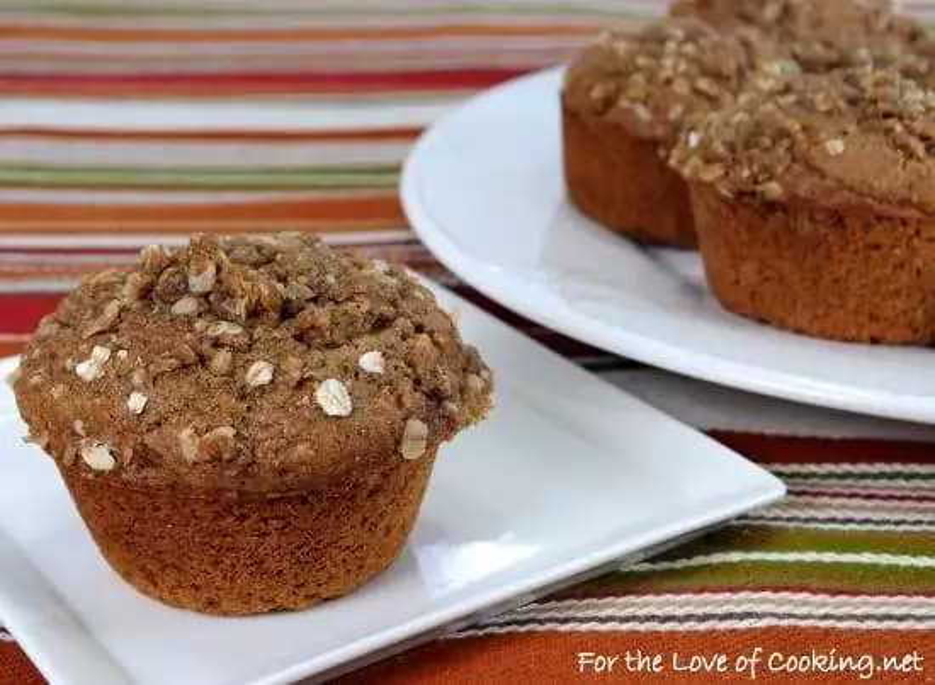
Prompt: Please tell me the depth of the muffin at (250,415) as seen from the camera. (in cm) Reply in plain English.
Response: Looks like 38.2 cm.

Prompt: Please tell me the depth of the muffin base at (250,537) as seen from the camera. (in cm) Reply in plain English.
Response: Looks like 39.4 cm.

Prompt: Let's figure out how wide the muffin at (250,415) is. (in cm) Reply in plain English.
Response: Close to 8.0 cm.

